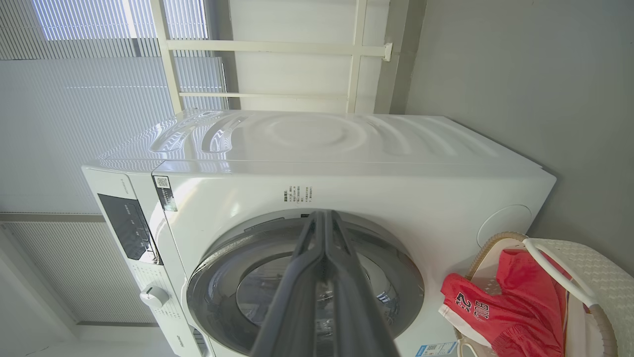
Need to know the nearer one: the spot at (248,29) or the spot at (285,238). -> Comparing how far the spot at (248,29) and the spot at (285,238) are from the camera, the nearer is the spot at (285,238).
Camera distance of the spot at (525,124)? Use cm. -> The spot at (525,124) lies at roughly 46.2 centimeters from the camera.
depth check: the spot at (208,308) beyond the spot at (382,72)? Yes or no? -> no
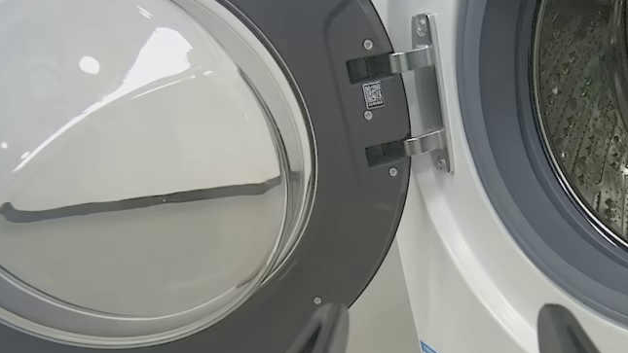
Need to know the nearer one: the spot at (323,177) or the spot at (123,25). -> Comparing how far the spot at (323,177) and the spot at (123,25) are from the camera, the nearer is the spot at (123,25).
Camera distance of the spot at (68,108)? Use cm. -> The spot at (68,108) lies at roughly 37.5 centimeters from the camera.
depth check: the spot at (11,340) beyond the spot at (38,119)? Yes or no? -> yes
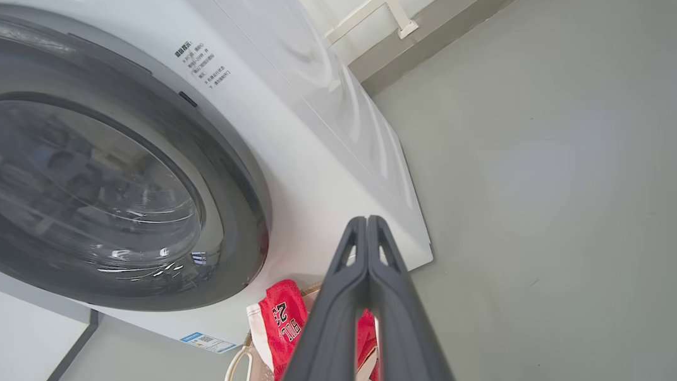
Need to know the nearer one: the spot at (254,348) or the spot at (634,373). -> Comparing how far the spot at (254,348) and the spot at (634,373) are from the camera, the nearer is the spot at (634,373).
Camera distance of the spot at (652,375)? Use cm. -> The spot at (652,375) lies at roughly 28.8 centimeters from the camera.
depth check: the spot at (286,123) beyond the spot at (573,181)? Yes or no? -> no
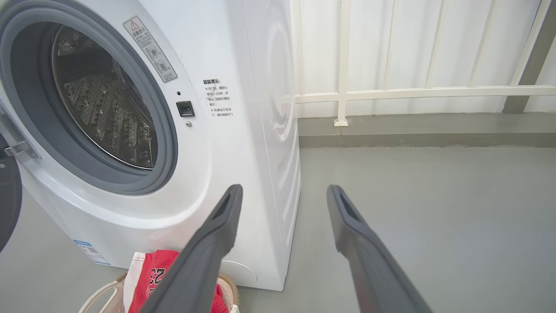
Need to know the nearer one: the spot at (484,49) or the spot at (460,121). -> Comparing how far the spot at (484,49) and the spot at (460,121) are from the camera, the nearer is the spot at (484,49).
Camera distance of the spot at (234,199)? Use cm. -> The spot at (234,199) lies at roughly 8.8 centimeters from the camera.
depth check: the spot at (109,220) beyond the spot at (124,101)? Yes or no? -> no
